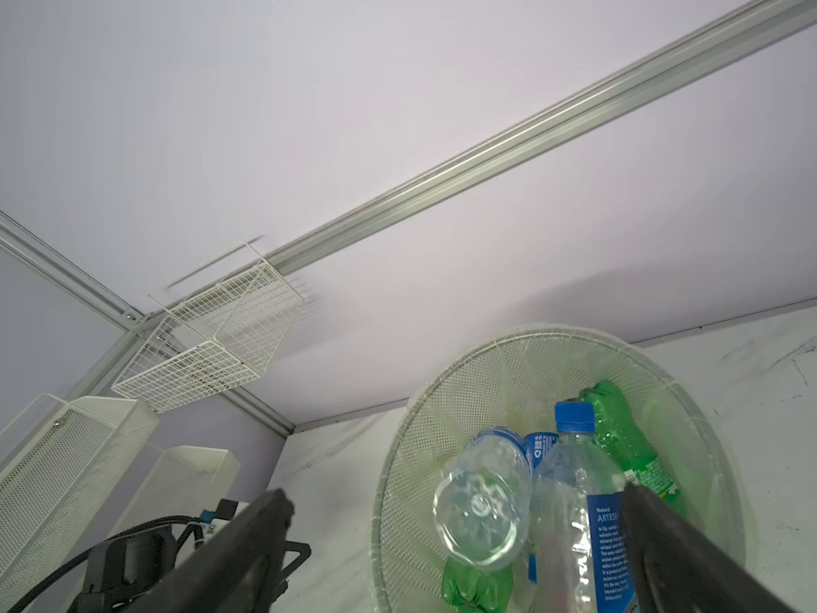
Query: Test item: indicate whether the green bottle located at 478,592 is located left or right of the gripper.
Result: right
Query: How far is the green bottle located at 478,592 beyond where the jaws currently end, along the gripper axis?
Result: ~10.5 cm
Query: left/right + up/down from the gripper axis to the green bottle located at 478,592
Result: right: 2.4 cm and down: 25.1 cm
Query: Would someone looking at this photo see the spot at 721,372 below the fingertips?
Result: no
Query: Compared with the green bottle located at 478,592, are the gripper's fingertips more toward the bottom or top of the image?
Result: top
